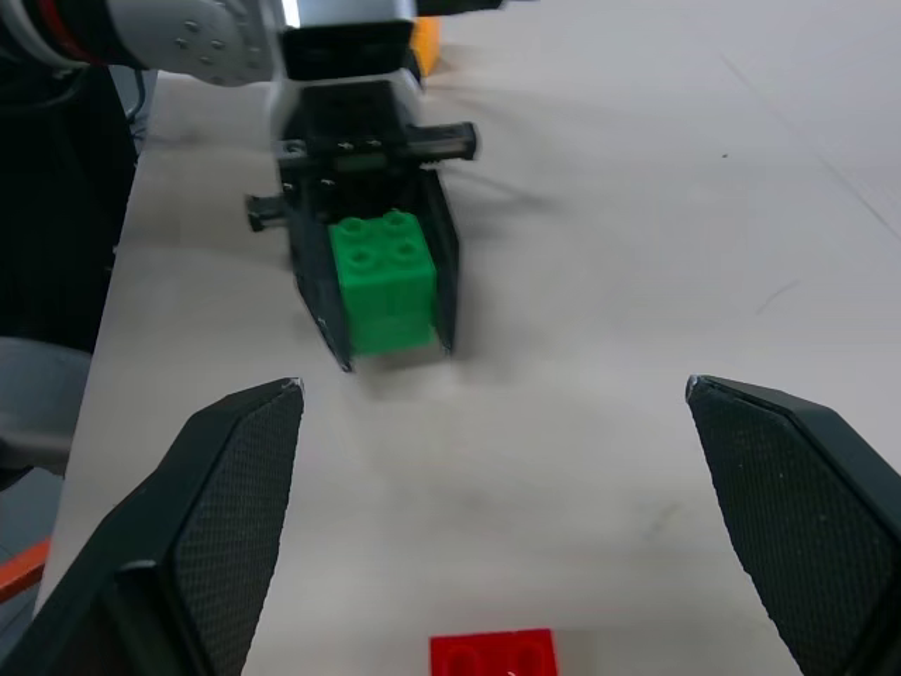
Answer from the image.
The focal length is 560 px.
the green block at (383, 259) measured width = 3.2 cm
